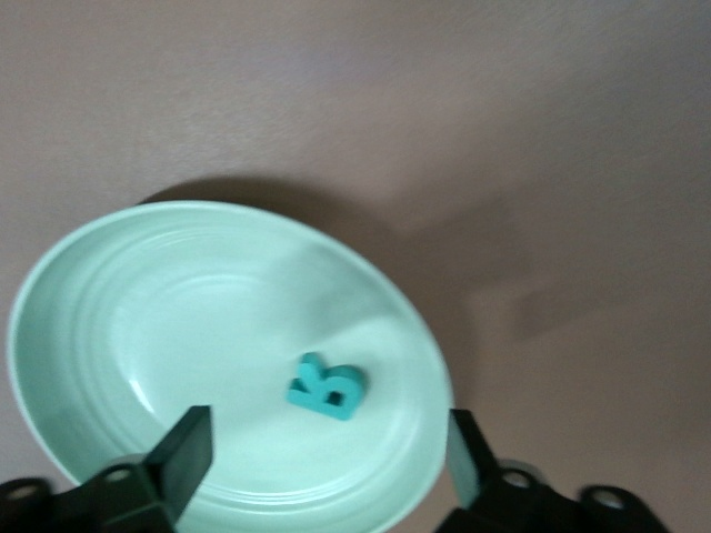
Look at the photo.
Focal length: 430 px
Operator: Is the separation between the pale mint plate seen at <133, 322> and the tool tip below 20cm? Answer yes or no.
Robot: Yes
